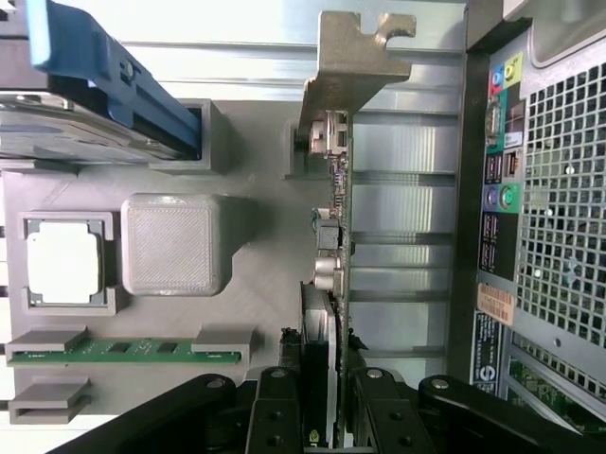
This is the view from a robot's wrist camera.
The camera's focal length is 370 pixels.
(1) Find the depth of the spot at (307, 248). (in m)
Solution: 0.246 m
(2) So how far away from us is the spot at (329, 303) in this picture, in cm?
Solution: 13.7 cm
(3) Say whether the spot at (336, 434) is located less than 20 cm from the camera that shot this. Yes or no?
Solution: yes
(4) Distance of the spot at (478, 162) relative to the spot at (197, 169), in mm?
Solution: 170 mm
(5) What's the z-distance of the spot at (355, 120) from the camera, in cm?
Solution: 24.6 cm
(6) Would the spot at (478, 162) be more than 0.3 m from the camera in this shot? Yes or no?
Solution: no
